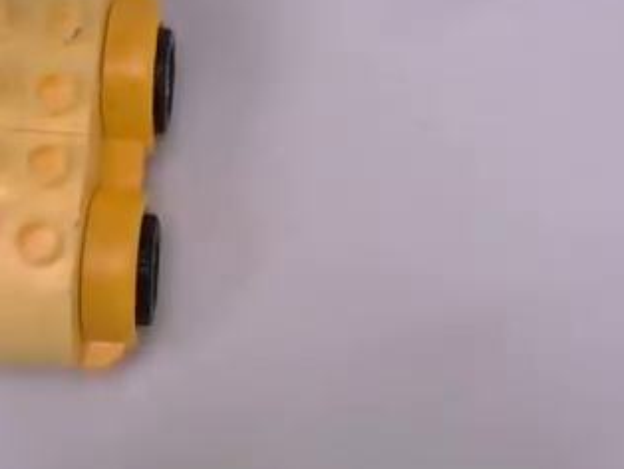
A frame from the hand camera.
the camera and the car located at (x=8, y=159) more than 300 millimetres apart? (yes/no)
No

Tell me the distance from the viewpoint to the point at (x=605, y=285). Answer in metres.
Maybe 0.214 metres.

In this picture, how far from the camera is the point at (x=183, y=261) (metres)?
0.199 metres, roughly.

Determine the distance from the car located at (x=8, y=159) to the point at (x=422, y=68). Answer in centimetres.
Straight line: 11.6 centimetres.

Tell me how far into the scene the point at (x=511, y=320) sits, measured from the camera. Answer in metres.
0.208 metres.

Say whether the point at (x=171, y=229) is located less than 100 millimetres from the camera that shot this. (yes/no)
No

